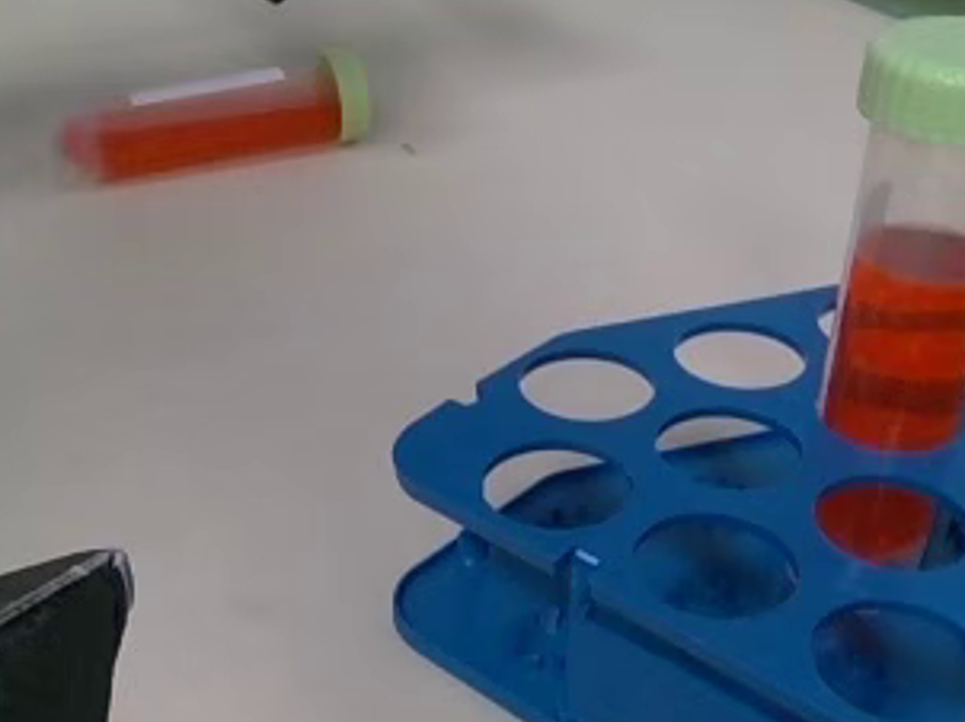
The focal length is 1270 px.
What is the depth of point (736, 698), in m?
0.206
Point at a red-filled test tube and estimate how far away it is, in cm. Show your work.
Pixel: (247, 116)
Edge pixels: (66, 147), (368, 92)
Span in pixels = sqrt((368 - 66)^2 + (147 - 92)^2) = 307 px
Physical span ≈ 11.2 cm
Depth = focal length * physical span / span in pixels = 1270 * 11.2 / 307 = 46.3 cm
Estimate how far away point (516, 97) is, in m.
0.521
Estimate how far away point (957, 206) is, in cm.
21.3
